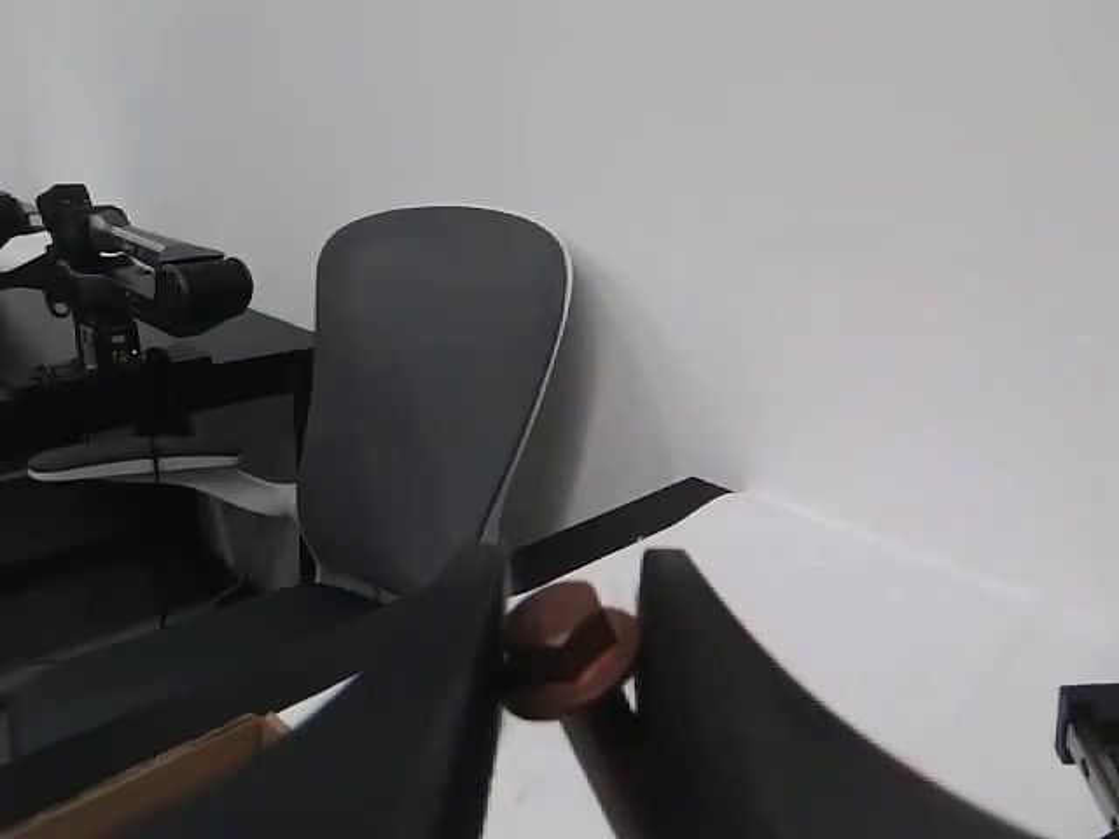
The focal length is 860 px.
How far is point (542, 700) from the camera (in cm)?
10.4
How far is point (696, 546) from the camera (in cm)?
76.5
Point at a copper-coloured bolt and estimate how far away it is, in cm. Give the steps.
Position in the image: (556, 652)
Endpoints: (513, 711), (630, 708)
Size in pixels = √((630 - 513)² + (711 - 708)²) = 117 px
Real size ≈ 1.5 cm
Distance from the camera = focal length × real size / size in pixels = 860 × 1.5 / 117 = 11.0 cm
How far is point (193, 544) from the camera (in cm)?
201.9
